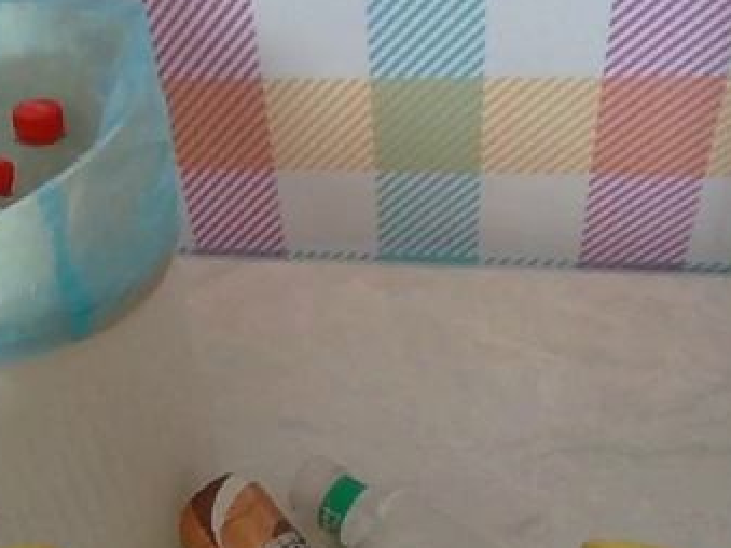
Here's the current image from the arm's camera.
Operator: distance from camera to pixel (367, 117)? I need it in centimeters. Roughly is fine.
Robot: 69 cm
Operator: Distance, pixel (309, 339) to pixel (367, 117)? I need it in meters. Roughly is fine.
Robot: 0.19 m
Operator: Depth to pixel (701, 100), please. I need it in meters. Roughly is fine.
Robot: 0.65 m
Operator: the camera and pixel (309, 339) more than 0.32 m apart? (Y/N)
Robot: Y
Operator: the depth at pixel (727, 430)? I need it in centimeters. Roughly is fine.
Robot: 60 cm
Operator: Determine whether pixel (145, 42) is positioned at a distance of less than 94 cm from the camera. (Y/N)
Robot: Y
